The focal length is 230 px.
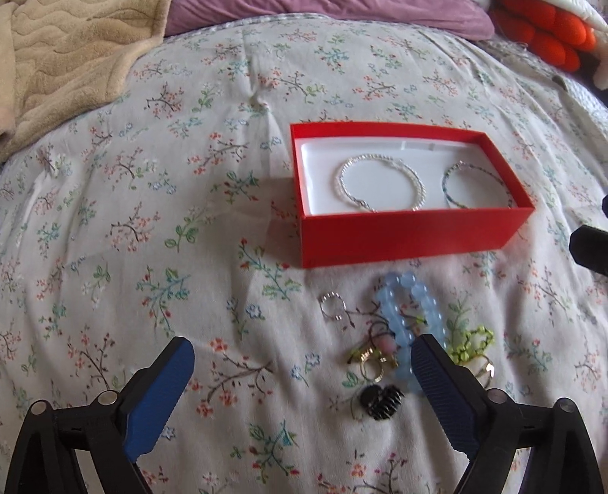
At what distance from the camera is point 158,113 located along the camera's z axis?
0.966 feet

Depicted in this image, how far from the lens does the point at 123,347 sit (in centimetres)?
16.3

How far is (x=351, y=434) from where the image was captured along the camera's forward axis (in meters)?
0.141

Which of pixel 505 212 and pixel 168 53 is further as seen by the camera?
pixel 168 53

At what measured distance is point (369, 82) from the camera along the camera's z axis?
0.305 m

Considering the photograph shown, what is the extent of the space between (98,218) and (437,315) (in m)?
0.311

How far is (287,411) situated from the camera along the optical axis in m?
0.149

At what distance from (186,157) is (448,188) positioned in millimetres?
239

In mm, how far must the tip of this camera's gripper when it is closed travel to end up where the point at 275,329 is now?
48

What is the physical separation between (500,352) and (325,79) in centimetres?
34.8

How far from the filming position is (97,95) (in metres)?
0.272

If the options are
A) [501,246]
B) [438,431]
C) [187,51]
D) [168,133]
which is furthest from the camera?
[187,51]

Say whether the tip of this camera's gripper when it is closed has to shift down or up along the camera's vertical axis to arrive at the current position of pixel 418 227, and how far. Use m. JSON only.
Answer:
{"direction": "up", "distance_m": 0.052}

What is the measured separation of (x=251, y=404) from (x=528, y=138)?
1.492 ft

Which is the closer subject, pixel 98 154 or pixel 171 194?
pixel 171 194

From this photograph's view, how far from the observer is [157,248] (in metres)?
0.199

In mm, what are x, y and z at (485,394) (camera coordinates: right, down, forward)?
(54, 42, 63)

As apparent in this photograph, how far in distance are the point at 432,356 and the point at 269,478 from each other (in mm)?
124

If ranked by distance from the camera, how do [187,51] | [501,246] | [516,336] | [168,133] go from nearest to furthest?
[516,336], [501,246], [168,133], [187,51]

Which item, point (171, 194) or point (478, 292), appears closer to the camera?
point (478, 292)

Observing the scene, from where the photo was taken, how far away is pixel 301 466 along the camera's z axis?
0.130 metres

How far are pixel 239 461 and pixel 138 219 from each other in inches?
8.15

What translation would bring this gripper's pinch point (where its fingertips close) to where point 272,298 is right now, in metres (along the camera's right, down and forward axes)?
(-0.021, -0.006, 0.052)

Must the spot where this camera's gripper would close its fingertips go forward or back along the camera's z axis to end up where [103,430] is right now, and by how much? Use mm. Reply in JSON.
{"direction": "back", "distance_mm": 82}

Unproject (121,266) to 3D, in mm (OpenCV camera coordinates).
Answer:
(-151, 9, 193)

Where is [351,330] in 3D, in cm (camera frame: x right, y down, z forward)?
(3.1, 4.9, 17.7)

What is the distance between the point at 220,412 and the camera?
0.147 metres
